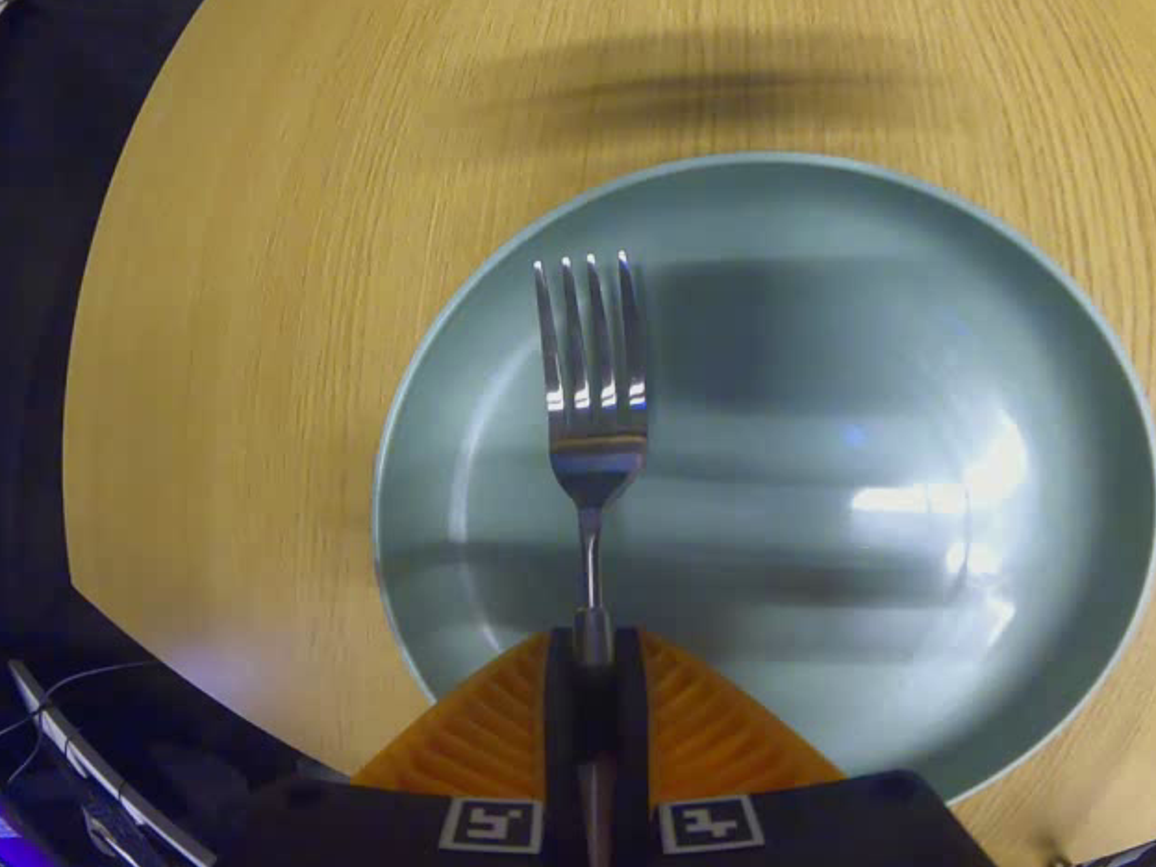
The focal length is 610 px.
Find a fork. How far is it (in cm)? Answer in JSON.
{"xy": [599, 404], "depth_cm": 15.2}
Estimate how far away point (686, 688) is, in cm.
10.7
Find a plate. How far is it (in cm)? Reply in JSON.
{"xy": [888, 521], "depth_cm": 14.3}
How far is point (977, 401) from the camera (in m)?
0.14
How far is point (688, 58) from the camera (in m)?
0.17
